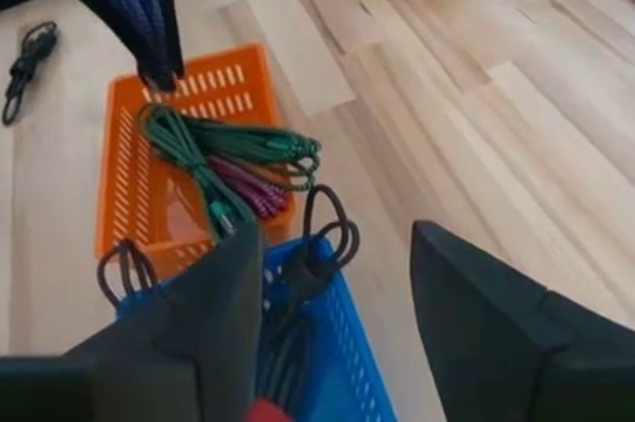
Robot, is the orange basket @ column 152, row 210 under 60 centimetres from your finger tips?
yep

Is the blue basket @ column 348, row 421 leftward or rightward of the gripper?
right

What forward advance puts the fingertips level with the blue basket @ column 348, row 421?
approximately 0.111 metres

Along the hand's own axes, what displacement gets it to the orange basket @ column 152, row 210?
0.105 metres left, 0.111 metres down and 0.235 metres forward

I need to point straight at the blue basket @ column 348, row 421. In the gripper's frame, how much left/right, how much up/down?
0.019 metres right and 0.167 metres down

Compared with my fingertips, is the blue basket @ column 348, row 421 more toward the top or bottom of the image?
bottom

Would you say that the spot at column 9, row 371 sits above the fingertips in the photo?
nope

